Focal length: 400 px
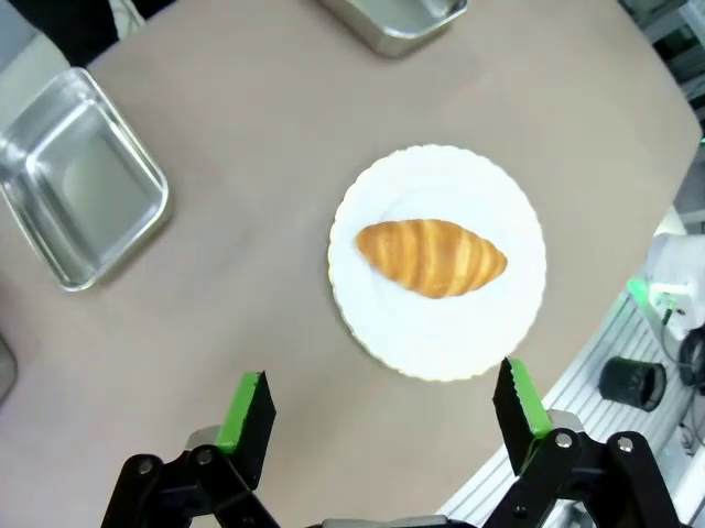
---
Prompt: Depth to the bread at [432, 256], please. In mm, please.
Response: 333 mm

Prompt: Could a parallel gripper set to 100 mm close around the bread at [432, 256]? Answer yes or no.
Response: yes

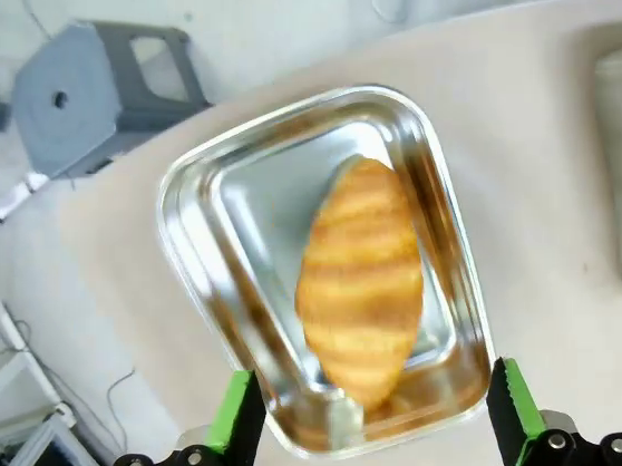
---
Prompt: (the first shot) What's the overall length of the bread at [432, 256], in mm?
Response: 117 mm

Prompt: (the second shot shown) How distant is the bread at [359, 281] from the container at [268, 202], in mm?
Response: 70 mm

